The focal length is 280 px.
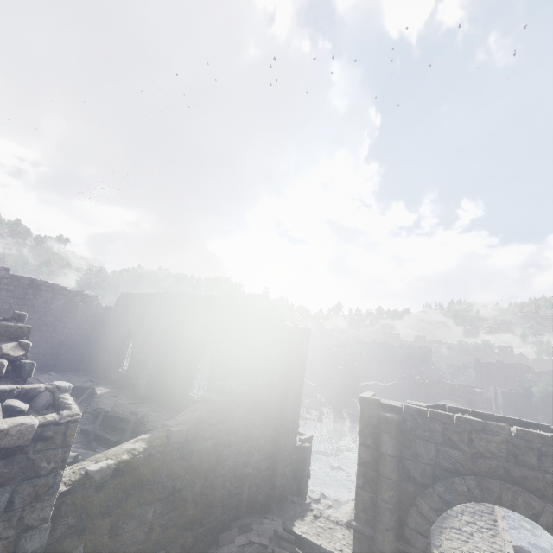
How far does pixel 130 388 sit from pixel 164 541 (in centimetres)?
1350

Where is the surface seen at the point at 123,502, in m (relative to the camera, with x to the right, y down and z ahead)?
(-3.70, 5.48, 6.71)

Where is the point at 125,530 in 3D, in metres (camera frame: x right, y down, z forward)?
(-3.66, 6.15, 6.71)

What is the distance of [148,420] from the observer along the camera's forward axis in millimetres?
13547

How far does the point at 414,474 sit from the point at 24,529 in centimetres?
944

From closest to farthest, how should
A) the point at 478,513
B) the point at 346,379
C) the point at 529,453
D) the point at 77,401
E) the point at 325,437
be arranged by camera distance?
the point at 529,453 < the point at 77,401 < the point at 478,513 < the point at 325,437 < the point at 346,379

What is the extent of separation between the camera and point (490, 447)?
776 cm

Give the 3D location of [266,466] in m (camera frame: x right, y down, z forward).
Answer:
(-0.41, 7.81, 11.39)

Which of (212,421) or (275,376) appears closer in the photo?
(212,421)

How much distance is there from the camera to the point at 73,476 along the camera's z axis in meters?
5.96

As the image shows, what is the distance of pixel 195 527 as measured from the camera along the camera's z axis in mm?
8406

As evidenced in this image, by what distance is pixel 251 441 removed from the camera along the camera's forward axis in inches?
419

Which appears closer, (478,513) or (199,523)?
(199,523)

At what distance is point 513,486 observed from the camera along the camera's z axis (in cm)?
727

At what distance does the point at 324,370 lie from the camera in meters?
52.1

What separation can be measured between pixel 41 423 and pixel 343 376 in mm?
43246

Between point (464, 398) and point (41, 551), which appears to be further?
point (464, 398)

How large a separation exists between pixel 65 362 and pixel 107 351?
3689 millimetres

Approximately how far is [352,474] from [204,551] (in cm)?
2039

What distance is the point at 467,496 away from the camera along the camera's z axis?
762 cm

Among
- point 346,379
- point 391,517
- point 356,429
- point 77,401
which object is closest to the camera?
point 391,517

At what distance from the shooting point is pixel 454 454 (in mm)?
8086

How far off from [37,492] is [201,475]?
4.70m
